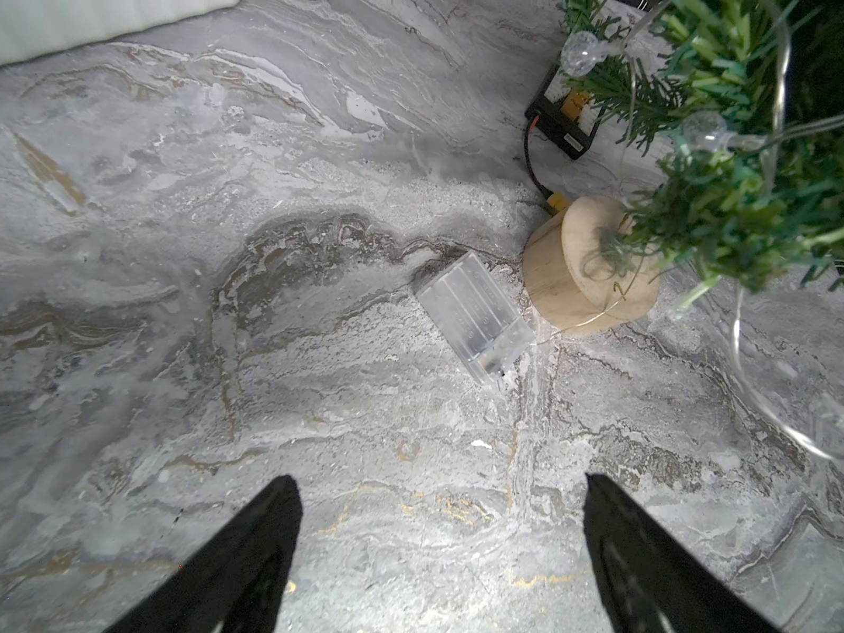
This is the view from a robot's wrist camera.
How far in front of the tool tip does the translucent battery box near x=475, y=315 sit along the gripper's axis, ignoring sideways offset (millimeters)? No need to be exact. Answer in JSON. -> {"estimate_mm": 148}
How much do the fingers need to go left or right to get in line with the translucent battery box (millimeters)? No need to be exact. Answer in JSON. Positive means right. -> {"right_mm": 20}
